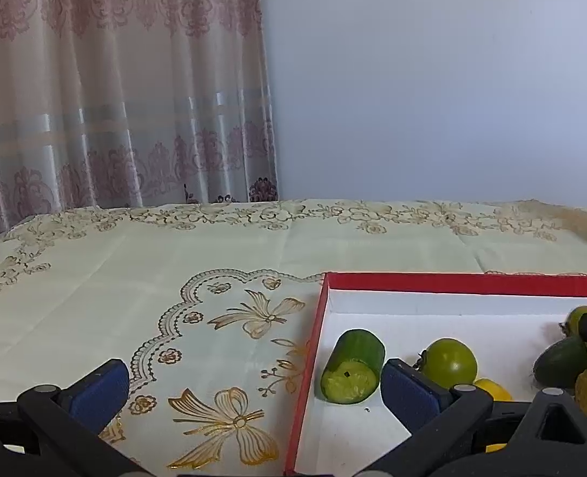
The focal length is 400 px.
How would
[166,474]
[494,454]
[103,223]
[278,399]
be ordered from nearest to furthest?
1. [494,454]
2. [166,474]
3. [278,399]
4. [103,223]

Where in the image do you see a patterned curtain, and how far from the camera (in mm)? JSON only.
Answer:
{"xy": [15, 95], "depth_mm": 643}

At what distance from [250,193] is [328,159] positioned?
0.951 ft

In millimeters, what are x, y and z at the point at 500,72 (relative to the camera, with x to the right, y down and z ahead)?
(555, -444, 913)

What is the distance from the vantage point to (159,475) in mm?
173

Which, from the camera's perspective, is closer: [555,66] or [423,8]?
[555,66]

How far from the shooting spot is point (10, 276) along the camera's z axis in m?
0.399

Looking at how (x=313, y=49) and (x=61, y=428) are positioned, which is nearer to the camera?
(x=61, y=428)

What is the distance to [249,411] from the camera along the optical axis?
0.220m

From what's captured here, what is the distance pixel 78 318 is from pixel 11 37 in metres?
0.670

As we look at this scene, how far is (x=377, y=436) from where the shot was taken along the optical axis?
19.7cm

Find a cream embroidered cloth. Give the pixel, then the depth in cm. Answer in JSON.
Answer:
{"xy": [150, 285], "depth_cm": 37.2}

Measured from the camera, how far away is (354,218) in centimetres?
51.2

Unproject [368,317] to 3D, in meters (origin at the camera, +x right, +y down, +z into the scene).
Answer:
(0.059, 0.060, 0.307)

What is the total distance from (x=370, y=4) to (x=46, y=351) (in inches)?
44.86

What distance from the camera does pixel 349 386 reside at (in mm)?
216

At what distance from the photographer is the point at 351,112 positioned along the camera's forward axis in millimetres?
1159

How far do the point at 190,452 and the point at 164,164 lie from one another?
2.839 ft

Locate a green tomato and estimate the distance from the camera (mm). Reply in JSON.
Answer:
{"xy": [448, 362], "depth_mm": 210}

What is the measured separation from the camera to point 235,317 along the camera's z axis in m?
0.315
